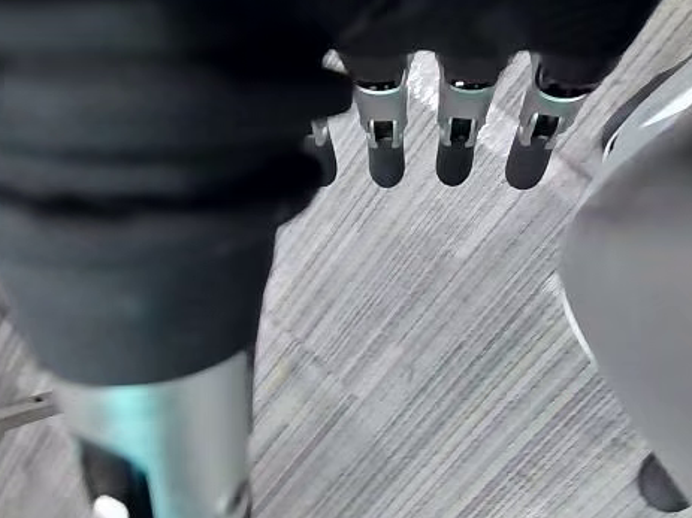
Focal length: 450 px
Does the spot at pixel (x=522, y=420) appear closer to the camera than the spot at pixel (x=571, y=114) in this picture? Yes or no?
No
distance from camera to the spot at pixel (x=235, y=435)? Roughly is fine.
3 inches
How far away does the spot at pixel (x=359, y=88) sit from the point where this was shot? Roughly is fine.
5 inches
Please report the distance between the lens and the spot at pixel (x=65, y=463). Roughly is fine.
33 inches
